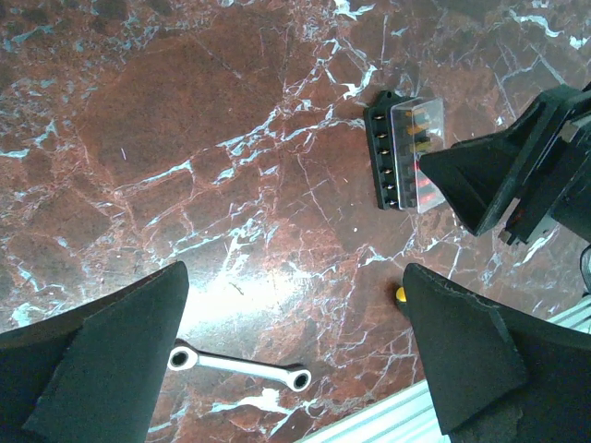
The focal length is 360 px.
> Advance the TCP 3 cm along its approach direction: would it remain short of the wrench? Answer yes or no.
No
